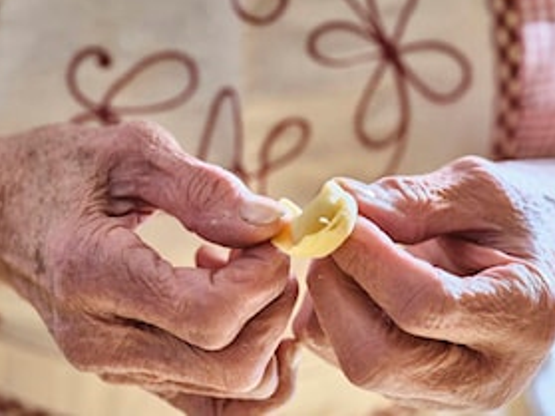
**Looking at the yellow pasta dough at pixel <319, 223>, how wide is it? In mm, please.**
approx. 28 mm

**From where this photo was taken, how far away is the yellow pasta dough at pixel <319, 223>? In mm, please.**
approx. 745 mm

